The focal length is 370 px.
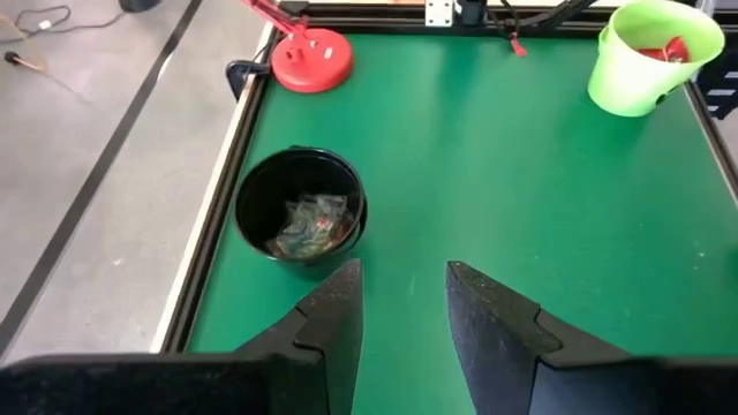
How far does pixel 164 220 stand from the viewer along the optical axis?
59.11 inches

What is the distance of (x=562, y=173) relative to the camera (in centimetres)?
55.0

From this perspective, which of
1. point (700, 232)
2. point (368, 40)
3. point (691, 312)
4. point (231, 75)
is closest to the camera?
point (691, 312)

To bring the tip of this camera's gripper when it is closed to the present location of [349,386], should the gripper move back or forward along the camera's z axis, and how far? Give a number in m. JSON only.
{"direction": "back", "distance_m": 0.026}

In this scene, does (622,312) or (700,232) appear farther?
(700,232)

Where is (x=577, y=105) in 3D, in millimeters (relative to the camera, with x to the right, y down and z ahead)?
(339, -175, 613)

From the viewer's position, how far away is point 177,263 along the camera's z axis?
55.17 inches

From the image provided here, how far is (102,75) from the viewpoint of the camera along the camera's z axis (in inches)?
78.29

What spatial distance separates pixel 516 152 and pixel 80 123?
2100 mm

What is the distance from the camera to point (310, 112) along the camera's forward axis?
0.63 metres

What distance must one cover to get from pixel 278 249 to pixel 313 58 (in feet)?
1.22

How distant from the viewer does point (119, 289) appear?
136.6 cm

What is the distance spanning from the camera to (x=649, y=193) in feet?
1.73

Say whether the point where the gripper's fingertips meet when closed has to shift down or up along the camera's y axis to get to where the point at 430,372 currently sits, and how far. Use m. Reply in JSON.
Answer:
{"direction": "down", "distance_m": 0.166}

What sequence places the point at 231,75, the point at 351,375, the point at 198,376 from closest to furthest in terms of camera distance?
the point at 198,376, the point at 351,375, the point at 231,75

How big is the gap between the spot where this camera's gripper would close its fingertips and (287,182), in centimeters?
39.8

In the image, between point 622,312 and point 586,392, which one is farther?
point 622,312

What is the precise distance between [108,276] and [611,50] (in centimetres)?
166.7

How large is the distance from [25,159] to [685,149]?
2.39m

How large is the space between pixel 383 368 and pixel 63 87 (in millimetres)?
2389

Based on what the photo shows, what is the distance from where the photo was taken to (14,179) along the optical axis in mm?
1663

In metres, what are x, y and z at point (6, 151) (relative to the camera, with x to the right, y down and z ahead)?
(-1.726, -0.283, 1.747)

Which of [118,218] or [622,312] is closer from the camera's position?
[622,312]

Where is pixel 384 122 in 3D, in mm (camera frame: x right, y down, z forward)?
(20, -146, 614)

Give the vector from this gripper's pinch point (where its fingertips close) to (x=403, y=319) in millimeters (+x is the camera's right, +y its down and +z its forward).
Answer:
(28, 114, 349)

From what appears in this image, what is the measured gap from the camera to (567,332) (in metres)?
0.07

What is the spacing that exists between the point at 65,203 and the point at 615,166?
77.52 inches
